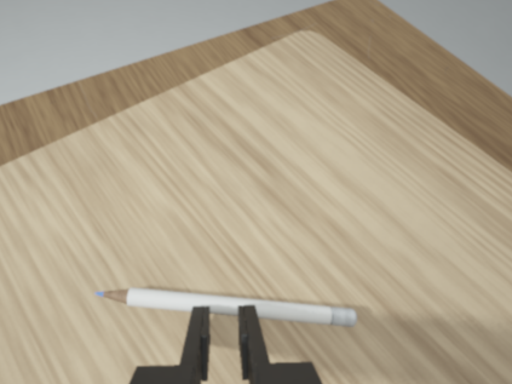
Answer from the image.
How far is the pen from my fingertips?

0.8cm

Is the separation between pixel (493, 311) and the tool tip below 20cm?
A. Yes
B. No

A.

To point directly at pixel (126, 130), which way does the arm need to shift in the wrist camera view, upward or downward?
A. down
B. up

B.

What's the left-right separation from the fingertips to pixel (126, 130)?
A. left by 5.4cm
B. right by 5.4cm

A.

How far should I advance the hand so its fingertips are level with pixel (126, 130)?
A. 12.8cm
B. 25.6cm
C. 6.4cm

C.

